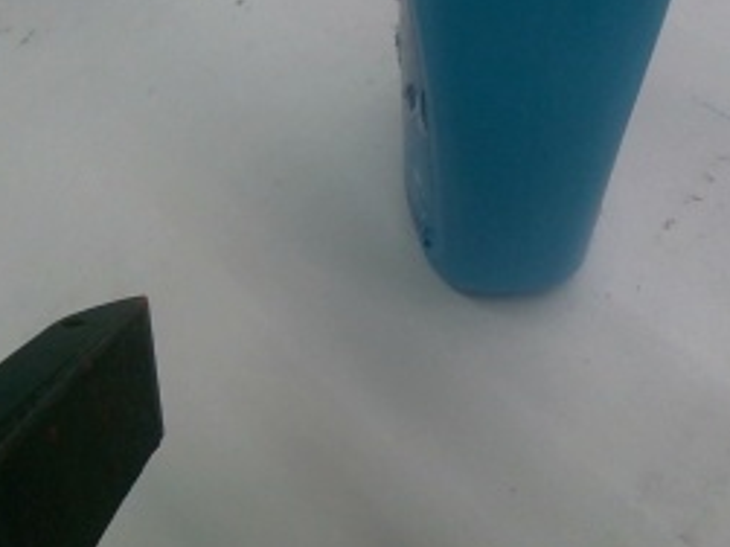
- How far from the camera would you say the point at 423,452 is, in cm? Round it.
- 21 cm.
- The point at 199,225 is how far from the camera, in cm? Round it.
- 26 cm.
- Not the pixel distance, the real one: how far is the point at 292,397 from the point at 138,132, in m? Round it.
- 0.14 m.
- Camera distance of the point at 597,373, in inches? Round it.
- 9 in.
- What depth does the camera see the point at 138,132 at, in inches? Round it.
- 11 in.
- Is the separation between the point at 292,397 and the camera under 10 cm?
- Nope.
